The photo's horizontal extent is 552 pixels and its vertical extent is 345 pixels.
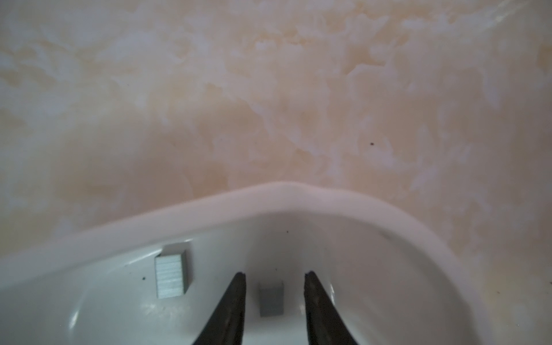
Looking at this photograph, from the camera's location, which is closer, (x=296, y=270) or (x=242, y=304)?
(x=242, y=304)

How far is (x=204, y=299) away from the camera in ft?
0.322

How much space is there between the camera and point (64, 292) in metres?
0.092

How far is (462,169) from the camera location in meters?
0.124

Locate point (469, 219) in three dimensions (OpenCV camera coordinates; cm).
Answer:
(12.6, 2.8, 12.4)

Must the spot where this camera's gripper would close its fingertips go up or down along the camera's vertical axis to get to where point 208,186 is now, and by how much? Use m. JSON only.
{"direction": "up", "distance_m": 0.044}

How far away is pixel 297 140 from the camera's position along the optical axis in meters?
0.109

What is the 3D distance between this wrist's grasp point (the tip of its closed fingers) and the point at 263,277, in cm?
1.0

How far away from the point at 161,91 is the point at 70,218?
7.2 cm

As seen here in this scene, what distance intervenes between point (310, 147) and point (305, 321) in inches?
3.56

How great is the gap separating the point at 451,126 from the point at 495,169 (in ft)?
0.139

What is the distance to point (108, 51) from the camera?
0.096 m

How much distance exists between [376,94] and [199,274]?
138 millimetres

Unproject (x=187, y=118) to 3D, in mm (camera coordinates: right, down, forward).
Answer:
(-46, -26, 101)

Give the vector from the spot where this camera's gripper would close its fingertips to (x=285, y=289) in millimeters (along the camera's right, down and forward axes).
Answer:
(7, 9, 10)

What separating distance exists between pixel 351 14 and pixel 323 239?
0.407 feet

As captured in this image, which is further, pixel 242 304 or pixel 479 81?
pixel 479 81

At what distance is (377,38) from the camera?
117 mm

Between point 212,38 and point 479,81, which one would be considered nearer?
point 212,38

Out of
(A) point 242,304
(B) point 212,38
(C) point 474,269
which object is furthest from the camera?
(C) point 474,269

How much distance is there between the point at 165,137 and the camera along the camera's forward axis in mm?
100

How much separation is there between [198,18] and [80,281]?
136 millimetres

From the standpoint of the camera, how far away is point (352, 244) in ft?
0.356

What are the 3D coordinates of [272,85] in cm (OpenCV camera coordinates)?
(-0.1, -4.5, 10.8)

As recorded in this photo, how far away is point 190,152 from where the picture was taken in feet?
0.332

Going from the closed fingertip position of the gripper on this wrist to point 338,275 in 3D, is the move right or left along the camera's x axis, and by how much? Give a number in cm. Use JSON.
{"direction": "right", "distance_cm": 3.7}

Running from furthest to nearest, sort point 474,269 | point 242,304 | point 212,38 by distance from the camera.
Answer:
point 474,269 > point 212,38 > point 242,304
